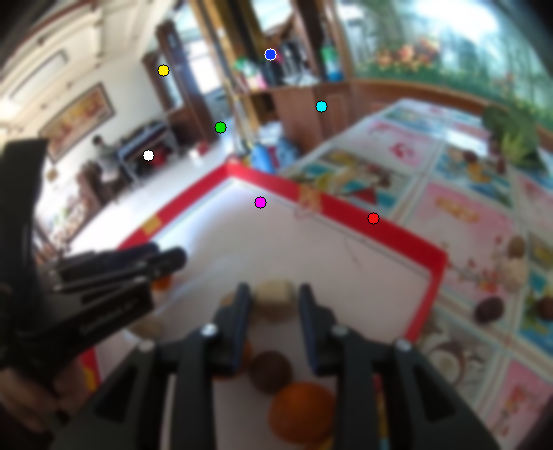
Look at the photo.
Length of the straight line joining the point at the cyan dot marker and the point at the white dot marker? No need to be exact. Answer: 337 cm
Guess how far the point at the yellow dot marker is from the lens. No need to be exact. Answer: 277 cm
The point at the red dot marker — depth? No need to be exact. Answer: 14 cm
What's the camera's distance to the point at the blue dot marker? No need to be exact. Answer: 138 cm
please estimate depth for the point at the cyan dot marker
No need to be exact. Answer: 119 cm
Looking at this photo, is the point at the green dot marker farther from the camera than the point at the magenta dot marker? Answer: yes
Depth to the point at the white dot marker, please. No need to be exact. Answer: 322 cm
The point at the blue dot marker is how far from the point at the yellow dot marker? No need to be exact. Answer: 298 cm
